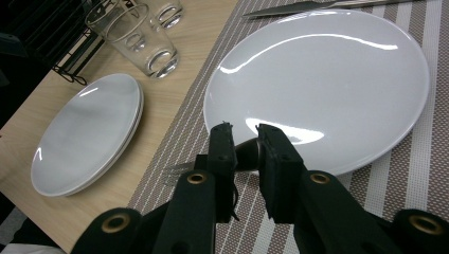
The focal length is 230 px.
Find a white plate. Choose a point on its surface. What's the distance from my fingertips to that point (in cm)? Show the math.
Where the fingertips would meet: at (242, 140), depth ≈ 11.2 cm
White plate: at (323, 79), depth ≈ 22.7 cm
Forward = object depth − fingertip depth = 22.7 − 11.2 = 11.5 cm
Right of the fingertips ≈ 8.9 cm
Down from the fingertips ≈ -5.3 cm
Distance = √(forward² + right² + down²) = √(11.5² + 8.9² + (-5.3)²) = 15.5 cm
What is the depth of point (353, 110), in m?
0.198
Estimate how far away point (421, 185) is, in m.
0.158
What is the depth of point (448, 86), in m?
0.182
